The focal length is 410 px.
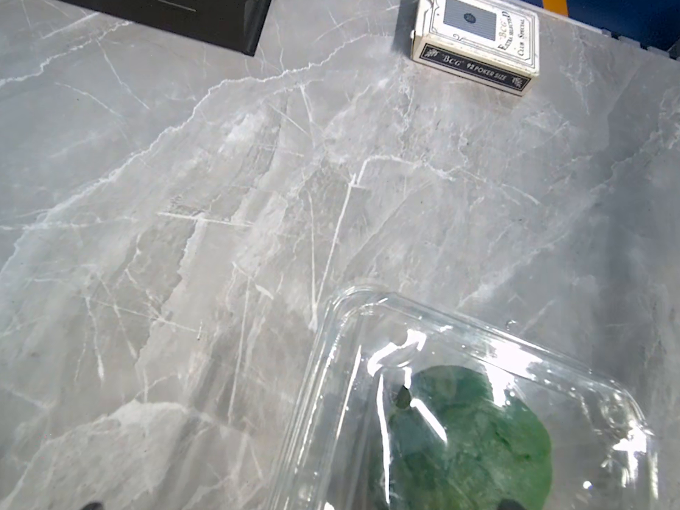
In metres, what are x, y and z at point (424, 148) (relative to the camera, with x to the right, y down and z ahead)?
(0.054, -0.064, 0.282)

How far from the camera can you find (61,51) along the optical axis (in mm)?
249

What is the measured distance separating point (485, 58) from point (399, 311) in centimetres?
19.0

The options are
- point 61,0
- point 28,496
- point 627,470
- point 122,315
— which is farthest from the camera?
point 61,0

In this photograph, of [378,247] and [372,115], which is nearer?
[378,247]

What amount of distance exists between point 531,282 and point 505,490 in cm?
13.3

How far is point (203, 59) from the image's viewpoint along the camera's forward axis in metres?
0.272

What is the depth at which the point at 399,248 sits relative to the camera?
244 millimetres

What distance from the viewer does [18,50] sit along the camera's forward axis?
9.52 inches

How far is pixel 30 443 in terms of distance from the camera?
158 mm

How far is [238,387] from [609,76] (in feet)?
1.210

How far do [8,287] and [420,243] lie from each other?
0.217 metres

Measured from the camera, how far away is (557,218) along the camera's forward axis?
0.928ft

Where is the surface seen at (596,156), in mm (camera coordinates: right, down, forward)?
(182, -64, 317)

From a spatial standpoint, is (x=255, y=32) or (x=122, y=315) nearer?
(x=122, y=315)

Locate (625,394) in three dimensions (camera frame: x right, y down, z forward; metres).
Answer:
(0.159, 0.075, 0.237)

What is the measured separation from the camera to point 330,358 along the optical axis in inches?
8.08

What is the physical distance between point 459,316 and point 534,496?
0.094m

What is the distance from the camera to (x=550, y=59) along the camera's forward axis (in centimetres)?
35.5

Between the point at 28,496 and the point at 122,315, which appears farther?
the point at 122,315

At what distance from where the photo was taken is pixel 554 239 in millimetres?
274

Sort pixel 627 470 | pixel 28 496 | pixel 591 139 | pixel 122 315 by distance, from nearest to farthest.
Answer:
1. pixel 28 496
2. pixel 122 315
3. pixel 627 470
4. pixel 591 139

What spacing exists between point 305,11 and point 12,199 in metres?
0.228
